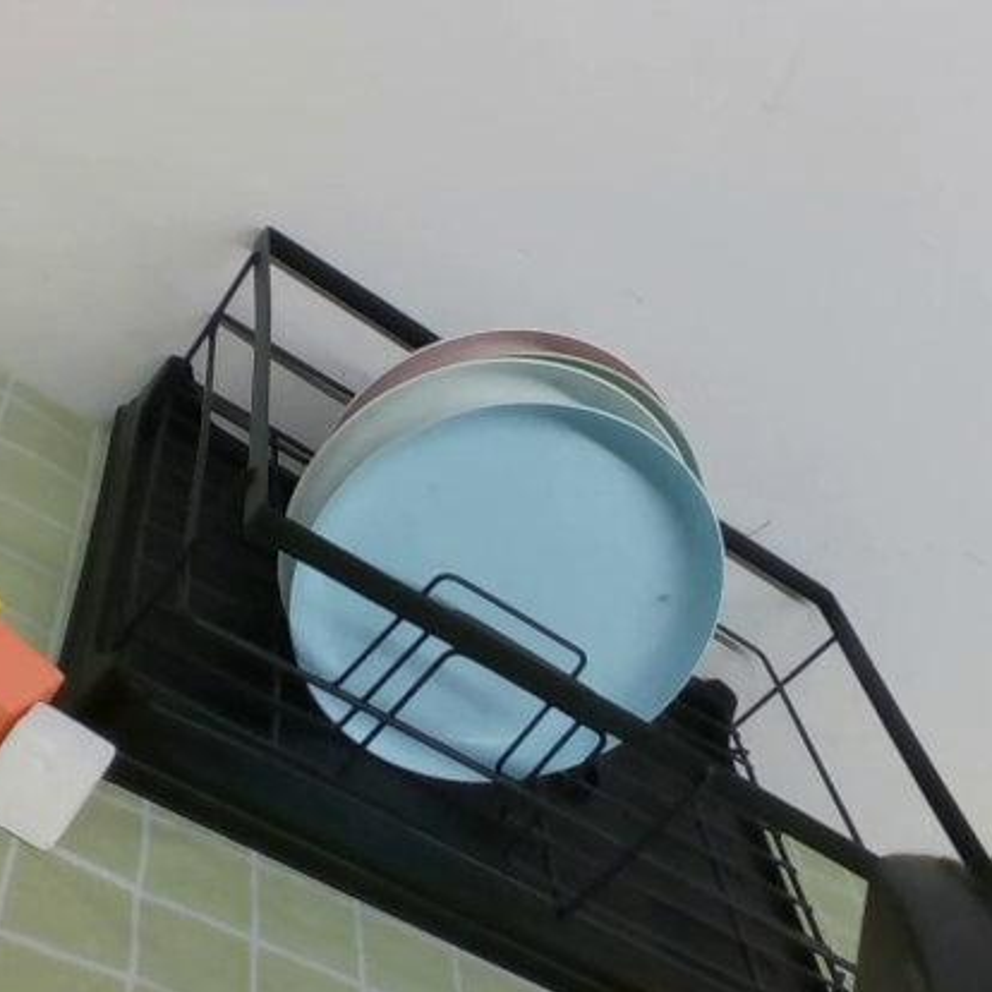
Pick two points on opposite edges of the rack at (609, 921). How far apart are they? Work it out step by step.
Real size ≈ 45.1 cm
Opposite edges: (110, 449), (809, 904)
Size in the image = √((809 − 110)² + (904 − 449)²) = 834 px
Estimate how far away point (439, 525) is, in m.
0.65
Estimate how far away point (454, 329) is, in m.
0.76
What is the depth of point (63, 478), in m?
0.71
